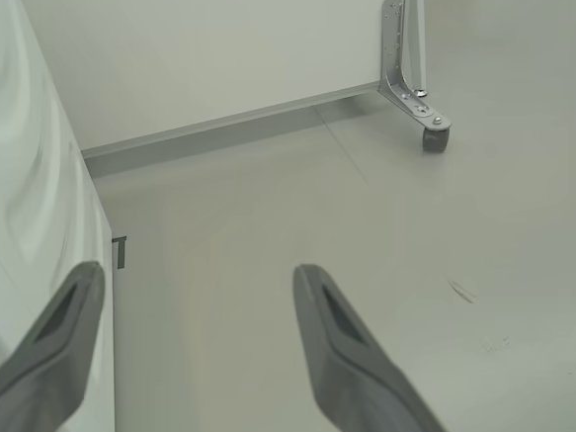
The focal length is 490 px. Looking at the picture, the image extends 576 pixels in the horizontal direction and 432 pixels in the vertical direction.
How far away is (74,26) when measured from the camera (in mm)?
710

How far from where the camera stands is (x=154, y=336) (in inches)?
23.67

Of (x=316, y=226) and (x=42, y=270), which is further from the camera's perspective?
(x=316, y=226)

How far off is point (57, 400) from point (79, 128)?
832 millimetres

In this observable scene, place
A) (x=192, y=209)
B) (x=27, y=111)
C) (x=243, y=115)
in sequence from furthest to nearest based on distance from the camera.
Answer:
(x=243, y=115), (x=192, y=209), (x=27, y=111)

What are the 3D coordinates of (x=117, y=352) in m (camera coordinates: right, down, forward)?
(-0.214, 0.174, 0.583)

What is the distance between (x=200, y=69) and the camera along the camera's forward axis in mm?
825

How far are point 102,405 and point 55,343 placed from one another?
447 mm

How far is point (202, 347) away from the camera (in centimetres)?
58.8

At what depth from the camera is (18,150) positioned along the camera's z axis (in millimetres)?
385

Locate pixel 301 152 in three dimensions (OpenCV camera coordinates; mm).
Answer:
(21, -115, 927)

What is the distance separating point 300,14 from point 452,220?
40.2 cm

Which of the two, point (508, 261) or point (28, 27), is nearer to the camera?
point (28, 27)

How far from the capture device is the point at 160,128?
0.865 metres

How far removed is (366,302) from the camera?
25.07 inches

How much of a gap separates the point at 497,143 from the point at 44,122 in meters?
0.723

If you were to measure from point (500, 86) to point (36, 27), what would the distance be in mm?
864

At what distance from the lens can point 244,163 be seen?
915 millimetres

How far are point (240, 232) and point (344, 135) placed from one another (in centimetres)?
32.0

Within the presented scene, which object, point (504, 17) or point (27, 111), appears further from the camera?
point (504, 17)

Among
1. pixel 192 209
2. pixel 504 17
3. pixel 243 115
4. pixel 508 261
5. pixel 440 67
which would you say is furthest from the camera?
pixel 504 17

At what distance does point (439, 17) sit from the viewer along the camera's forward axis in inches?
55.20

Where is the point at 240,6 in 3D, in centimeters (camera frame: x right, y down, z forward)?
(-7.6, -33.1, 78.3)
